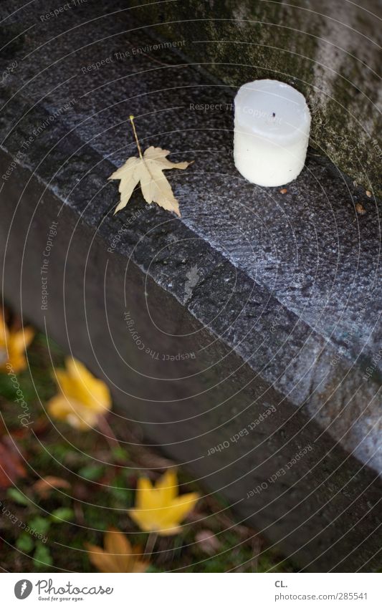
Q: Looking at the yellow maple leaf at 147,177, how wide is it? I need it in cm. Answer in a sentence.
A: The physical width of the yellow maple leaf at 147,177 comes out to 8.5cm.
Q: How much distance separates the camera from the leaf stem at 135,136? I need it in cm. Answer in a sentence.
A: In this image, the depth of the leaf stem at 135,136 is roughly 89.5cm.
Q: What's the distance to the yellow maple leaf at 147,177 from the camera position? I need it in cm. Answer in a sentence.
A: The distance between the lens and the yellow maple leaf at 147,177 is 87.2cm.
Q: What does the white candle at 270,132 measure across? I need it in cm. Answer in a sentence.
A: In reality, the white candle at 270,132 is 6.3cm wide.
